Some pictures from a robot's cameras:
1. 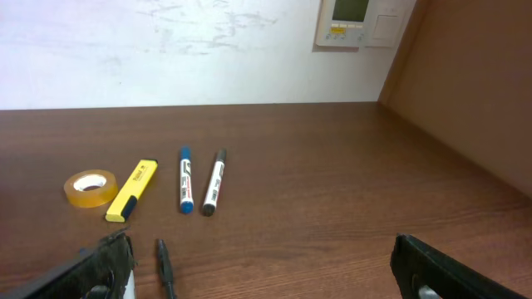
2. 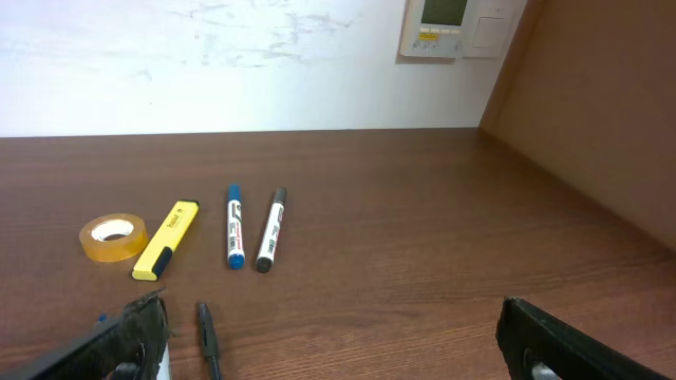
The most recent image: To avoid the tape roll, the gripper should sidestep right.
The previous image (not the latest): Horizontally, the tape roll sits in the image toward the left.
